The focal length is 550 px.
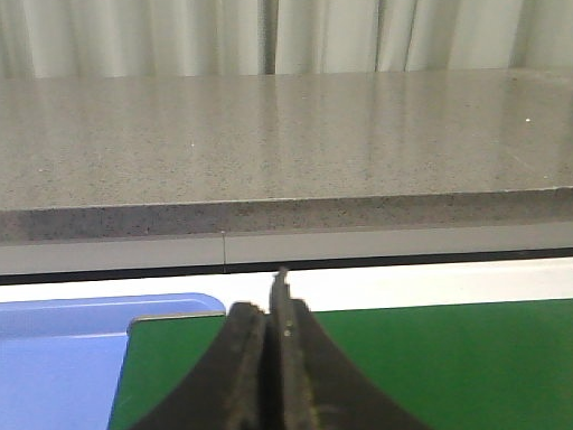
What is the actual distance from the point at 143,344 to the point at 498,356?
0.27 meters

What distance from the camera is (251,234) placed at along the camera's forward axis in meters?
0.63

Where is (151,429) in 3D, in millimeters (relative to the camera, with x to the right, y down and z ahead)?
(-17, 28, 71)

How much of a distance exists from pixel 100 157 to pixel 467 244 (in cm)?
48.0

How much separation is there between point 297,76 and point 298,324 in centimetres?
113.5

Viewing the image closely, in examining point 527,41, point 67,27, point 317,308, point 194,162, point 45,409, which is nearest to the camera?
point 45,409

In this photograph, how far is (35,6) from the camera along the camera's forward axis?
1067 millimetres

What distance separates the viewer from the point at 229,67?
47.48 inches

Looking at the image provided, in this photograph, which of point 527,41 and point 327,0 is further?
point 527,41

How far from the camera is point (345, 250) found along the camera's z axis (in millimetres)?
655

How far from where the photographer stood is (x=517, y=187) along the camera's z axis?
0.63 meters

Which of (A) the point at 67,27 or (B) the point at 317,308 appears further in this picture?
(A) the point at 67,27

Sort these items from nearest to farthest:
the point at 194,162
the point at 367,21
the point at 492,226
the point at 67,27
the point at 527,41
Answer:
the point at 492,226 < the point at 194,162 < the point at 67,27 < the point at 367,21 < the point at 527,41

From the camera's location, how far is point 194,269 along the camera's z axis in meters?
0.64

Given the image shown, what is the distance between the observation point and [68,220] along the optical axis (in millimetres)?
591

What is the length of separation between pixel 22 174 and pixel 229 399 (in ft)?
2.20

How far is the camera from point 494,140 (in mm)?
776

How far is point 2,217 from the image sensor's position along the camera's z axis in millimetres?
580

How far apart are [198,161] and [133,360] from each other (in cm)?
35.3

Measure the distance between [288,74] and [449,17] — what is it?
38.8 centimetres

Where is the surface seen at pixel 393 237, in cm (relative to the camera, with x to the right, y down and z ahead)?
(12.6, 2.7, 65.3)

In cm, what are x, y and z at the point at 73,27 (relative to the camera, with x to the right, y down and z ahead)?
(-44.1, -38.8, 112.4)

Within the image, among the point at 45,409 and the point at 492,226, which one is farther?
the point at 492,226
